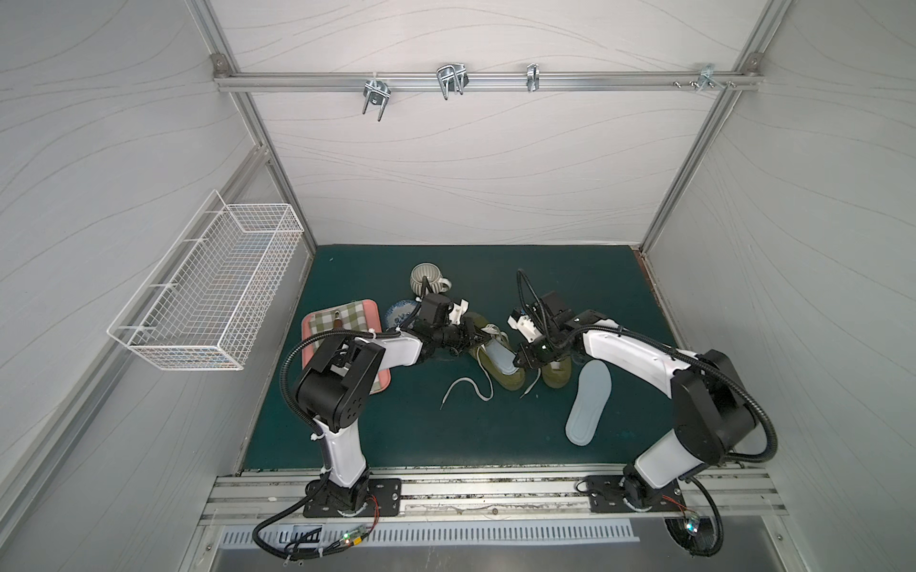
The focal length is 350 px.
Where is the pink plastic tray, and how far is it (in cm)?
(372, 309), 106.3 cm
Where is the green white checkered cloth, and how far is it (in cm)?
(353, 317), 103.7 cm
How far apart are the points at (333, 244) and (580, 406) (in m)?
0.96
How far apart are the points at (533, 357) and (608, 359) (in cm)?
21.3
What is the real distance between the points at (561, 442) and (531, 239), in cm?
66.1
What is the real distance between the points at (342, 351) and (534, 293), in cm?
39.1
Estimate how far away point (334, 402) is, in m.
0.49
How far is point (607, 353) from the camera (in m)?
0.60
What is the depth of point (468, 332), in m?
0.83
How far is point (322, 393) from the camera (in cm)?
49.7
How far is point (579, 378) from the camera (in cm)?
92.6
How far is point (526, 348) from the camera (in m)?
0.79
